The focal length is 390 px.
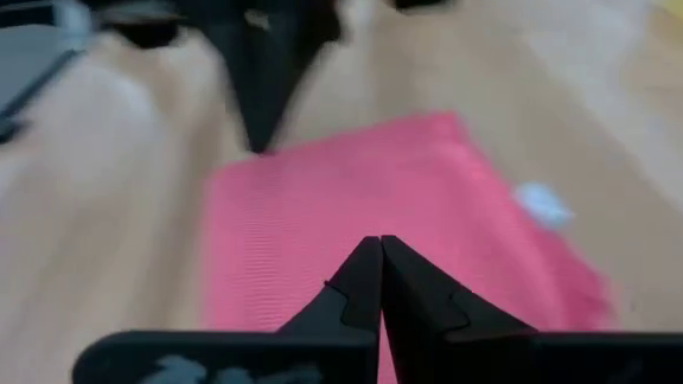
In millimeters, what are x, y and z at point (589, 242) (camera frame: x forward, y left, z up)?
(171, -111, -23)

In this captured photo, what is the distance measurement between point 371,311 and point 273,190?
0.161m

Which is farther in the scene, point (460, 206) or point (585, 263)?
point (460, 206)

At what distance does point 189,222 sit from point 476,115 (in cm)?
18.5

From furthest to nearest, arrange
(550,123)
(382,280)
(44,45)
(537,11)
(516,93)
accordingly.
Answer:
(44,45)
(537,11)
(516,93)
(550,123)
(382,280)

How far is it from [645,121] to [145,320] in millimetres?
289

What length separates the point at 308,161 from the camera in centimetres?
23.2

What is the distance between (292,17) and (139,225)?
5.42 inches

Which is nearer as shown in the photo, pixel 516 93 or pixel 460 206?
pixel 460 206

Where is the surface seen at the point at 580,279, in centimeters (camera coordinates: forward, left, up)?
(15.9, -9.9, -3.6)

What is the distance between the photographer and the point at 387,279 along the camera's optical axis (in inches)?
3.32

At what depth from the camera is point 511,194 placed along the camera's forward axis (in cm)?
19.6

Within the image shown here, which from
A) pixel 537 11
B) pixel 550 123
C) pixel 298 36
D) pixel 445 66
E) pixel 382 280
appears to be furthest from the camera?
pixel 537 11

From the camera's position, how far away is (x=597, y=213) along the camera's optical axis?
182 mm

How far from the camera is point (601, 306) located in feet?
0.492

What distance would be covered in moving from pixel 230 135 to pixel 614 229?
0.737ft

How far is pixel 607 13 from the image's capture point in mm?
330

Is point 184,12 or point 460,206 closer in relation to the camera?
point 184,12

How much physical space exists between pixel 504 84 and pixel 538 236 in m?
0.136

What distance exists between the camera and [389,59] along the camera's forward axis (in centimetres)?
31.3

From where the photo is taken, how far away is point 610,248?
16.8 centimetres

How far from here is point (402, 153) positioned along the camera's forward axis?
0.228 m

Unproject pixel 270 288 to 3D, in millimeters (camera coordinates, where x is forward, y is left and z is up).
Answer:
(173, 32, -43)
